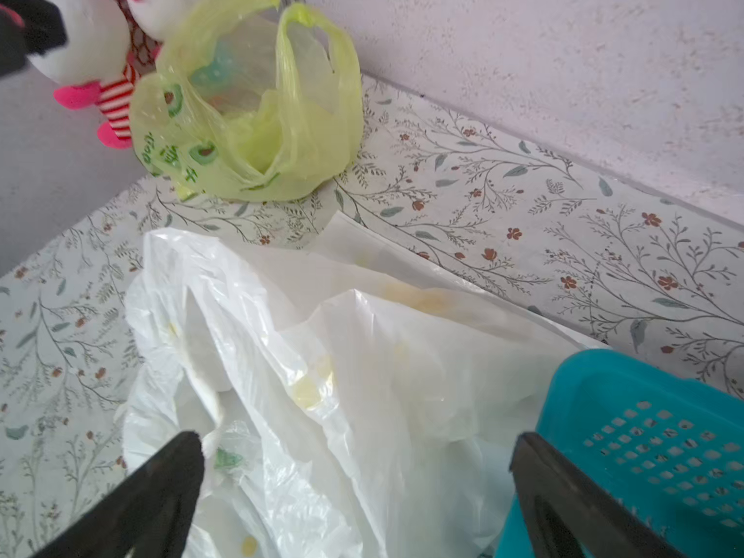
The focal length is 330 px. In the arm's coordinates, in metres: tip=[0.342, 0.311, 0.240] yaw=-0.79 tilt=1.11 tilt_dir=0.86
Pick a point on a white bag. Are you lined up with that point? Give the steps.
White bag: at (344, 478)
Going straight down, the gripper lands at: (403, 503)
Gap right in the picture ≈ -0.025 m
Gap up in the picture ≈ 0.004 m
Picture right, in the arm's axes = (cos(yaw), sin(yaw)) = (cos(-0.79), sin(-0.79)) = (0.704, -0.710)
Picture up, in the arm's axes = (-sin(yaw), cos(yaw)) = (0.710, 0.704)
Move = gap right × picture right + gap up × picture up = -0.025 × (0.704, -0.710) + 0.004 × (0.710, 0.704) = (-0.015, 0.021) m
Goal = tip + move = (0.342, 0.311) + (-0.015, 0.021) = (0.327, 0.332) m
Distance to move = √((-0.015)² + 0.021²) = 0.026 m
Lined up (within 0.02 m)? 0.026 ≥ 0.02, so no
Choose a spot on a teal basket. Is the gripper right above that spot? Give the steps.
Teal basket: at (715, 472)
Going straight down, the gripper lands at: (403, 503)
Gap right in the picture ≈ 0.197 m
Gap up in the picture ≈ 0.012 m
Picture right, in the arm's axes = (cos(yaw), sin(yaw)) = (cos(-0.79), sin(-0.79)) = (0.704, -0.710)
Picture up, in the arm's axes = (-sin(yaw), cos(yaw)) = (0.710, 0.704)
Move = gap right × picture right + gap up × picture up = 0.197 × (0.704, -0.710) + 0.012 × (0.710, 0.704) = (0.147, -0.131) m
Goal = tip + move = (0.342, 0.311) + (0.147, -0.131) = (0.489, 0.180) m
Distance to move = √(0.147² + (-0.131)²) = 0.197 m
Lined up (within 0.02 m)? 0.197 ≥ 0.02, so no
